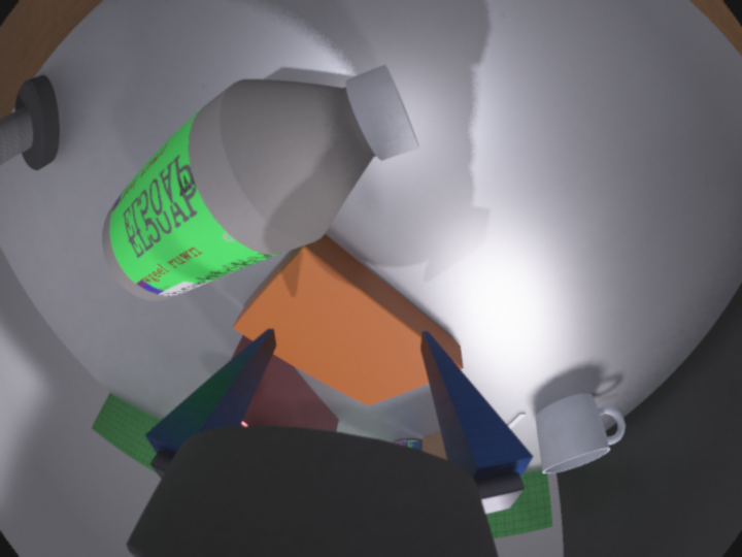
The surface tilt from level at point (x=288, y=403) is 90°.
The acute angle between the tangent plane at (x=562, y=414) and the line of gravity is 3°.
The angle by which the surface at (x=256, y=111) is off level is 51°.
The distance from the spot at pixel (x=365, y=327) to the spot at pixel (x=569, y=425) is 0.262 m.
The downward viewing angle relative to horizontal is 50°.
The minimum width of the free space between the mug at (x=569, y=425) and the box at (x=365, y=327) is 0.182 m.
